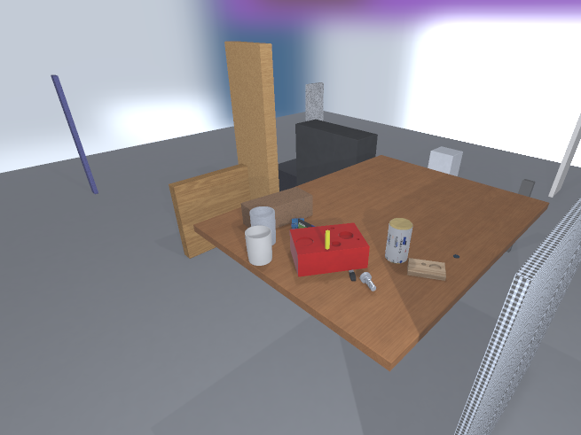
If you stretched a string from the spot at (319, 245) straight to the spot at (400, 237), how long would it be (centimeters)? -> 22.6
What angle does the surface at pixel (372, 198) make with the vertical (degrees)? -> 90
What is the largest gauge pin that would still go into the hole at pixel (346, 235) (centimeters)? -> 4.4
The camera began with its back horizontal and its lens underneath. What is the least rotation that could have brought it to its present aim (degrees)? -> 62
